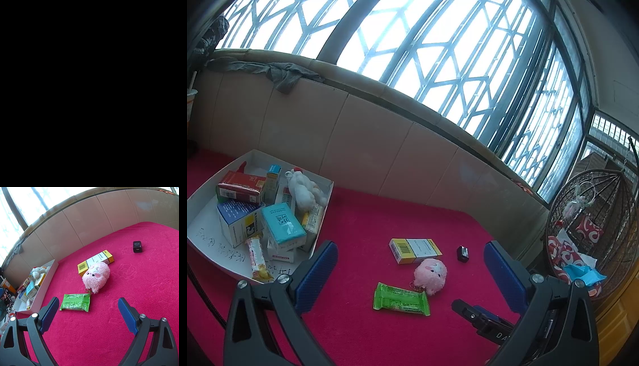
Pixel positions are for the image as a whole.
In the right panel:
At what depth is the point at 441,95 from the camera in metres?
0.69

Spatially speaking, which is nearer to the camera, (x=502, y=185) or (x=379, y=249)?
(x=379, y=249)

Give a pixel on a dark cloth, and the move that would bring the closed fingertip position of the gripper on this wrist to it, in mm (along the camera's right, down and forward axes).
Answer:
(283, 76), offset (-295, -301, 122)

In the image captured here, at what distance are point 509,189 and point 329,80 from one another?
0.98 m

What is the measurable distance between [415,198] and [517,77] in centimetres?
94.9

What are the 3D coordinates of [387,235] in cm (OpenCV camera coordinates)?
(-5.6, 10.4, 39.8)

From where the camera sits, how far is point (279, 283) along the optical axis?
5.6cm

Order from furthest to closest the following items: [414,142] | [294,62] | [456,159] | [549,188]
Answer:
1. [549,188]
2. [456,159]
3. [414,142]
4. [294,62]

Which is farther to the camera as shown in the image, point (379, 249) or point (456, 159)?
point (456, 159)

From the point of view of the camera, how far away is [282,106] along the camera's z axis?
0.981ft

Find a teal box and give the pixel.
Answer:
[283, 225]

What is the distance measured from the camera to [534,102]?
83.0cm

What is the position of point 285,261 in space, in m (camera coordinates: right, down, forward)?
(-0.193, 0.109, 0.199)

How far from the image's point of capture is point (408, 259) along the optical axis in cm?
33.3

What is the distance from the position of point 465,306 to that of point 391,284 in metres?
0.15

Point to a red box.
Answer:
(240, 187)

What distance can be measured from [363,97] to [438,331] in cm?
55.3

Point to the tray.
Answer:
[203,197]

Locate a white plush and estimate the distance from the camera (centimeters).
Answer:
[304, 188], 25.4 centimeters

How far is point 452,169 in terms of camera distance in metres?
0.62

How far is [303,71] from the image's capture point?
0.927 ft

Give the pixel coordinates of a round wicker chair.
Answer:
(597, 225)

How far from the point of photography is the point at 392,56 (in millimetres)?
473
